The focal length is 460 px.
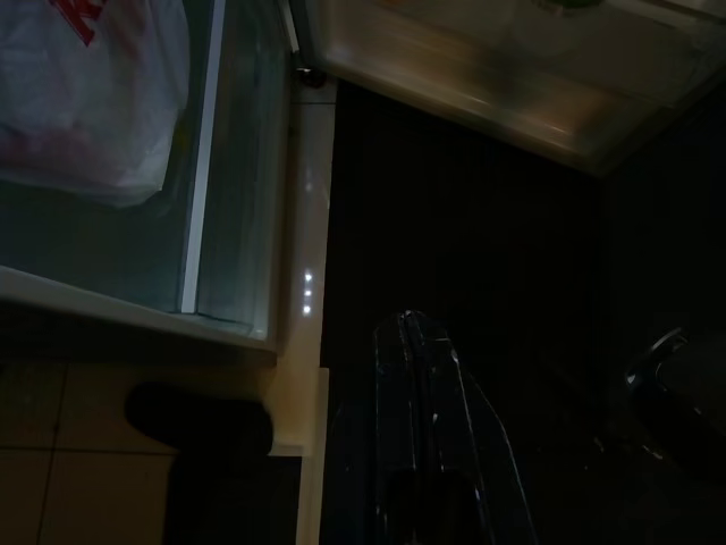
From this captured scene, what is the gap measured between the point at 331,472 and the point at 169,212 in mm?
372

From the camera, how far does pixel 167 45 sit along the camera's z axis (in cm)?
40.1

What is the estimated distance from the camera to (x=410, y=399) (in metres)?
0.076

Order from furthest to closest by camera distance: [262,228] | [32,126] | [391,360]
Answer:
[262,228] → [32,126] → [391,360]

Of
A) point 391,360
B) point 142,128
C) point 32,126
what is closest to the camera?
point 391,360

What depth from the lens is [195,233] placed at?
15.16 inches

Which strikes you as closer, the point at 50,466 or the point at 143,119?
the point at 143,119

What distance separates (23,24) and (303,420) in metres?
0.505

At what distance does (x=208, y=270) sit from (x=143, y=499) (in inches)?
15.32

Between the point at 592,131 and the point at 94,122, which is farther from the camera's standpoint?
the point at 592,131

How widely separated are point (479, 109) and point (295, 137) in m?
0.276

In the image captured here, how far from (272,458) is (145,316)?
1.358ft

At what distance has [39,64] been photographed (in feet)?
0.990

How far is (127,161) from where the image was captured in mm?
359

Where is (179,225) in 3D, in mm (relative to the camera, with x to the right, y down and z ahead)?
(-159, -40, 391)

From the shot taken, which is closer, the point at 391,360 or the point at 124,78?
the point at 391,360

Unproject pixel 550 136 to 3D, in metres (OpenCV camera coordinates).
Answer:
(0.262, -0.192, 0.645)

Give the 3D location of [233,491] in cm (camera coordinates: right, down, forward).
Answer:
(-17.5, 28.8, 60.0)

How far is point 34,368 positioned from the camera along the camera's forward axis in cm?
63.8

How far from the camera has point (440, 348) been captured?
0.276 ft

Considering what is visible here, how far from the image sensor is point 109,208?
38.9cm

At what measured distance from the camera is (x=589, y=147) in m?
0.635

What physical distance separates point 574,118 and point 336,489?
2.137 feet
